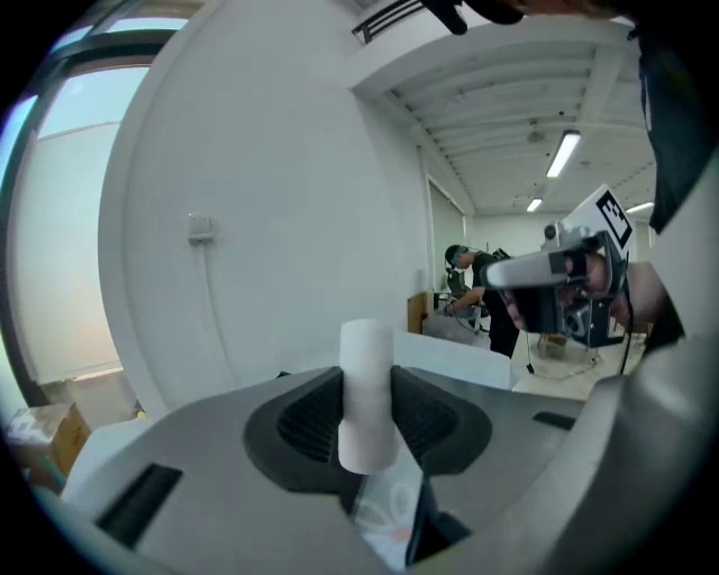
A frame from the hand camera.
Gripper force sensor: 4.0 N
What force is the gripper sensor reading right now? The gripper force sensor reads 4.0 N.
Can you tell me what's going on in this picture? A fisheye view from a gripper shows a white cylinder between its black fingers in a white-walled room, with a hand-held device on the right and a person working in the background.
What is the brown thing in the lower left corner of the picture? It looks like a cardboard box.
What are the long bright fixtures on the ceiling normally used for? They are used to light up the room.
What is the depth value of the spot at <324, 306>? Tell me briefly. 829 millimetres from the camera.
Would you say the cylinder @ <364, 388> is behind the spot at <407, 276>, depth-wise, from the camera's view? nope
